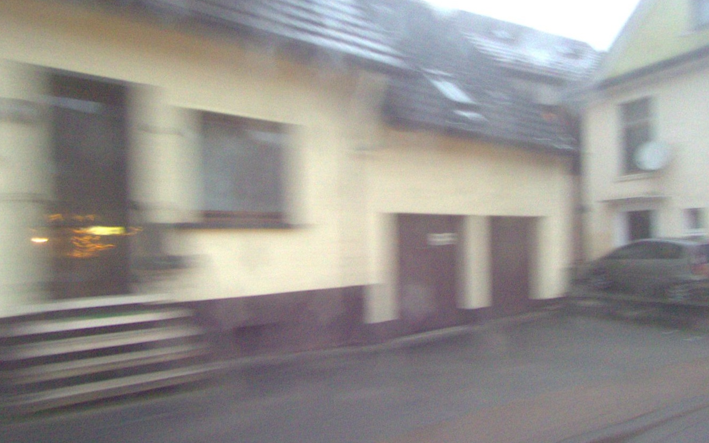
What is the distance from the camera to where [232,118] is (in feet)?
22.1

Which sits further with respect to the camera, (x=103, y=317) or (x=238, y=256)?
(x=238, y=256)

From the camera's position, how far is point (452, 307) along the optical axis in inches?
377

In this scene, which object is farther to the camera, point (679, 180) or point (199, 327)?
point (679, 180)

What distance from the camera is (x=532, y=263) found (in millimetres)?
11462

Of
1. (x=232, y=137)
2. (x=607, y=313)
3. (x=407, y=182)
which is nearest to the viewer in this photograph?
(x=232, y=137)

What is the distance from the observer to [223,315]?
251 inches

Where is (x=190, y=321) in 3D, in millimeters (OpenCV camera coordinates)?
(-1893, 1116, 6060)

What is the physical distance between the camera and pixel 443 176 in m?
9.22

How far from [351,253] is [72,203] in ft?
12.2

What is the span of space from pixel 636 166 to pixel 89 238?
1677 cm

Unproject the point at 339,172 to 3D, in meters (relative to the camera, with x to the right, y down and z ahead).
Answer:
(-0.23, -0.68, 7.71)

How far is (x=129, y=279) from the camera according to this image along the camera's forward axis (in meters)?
5.94

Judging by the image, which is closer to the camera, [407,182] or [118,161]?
[118,161]

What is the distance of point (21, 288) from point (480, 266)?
731 centimetres

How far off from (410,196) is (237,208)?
3.07 metres

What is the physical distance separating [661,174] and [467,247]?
978 cm

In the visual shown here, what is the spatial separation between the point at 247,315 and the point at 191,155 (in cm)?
205

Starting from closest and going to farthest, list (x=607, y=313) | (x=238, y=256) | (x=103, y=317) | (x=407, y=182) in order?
(x=103, y=317) → (x=238, y=256) → (x=407, y=182) → (x=607, y=313)

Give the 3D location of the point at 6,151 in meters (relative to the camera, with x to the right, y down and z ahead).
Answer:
(-3.31, -0.64, 5.04)

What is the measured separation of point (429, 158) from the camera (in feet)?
29.5

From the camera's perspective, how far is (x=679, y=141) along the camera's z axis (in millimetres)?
15924

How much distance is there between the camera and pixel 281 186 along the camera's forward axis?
751 cm
